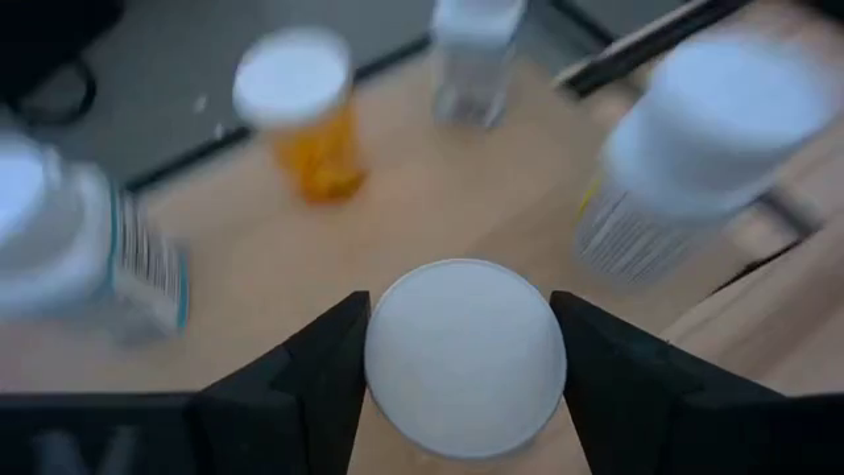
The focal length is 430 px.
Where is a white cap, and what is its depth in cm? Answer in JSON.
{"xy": [464, 351], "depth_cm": 9.4}
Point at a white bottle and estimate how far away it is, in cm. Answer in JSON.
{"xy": [476, 24], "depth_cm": 17.9}
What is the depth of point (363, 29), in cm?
176.3
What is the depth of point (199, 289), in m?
0.198
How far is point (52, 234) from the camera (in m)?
0.131
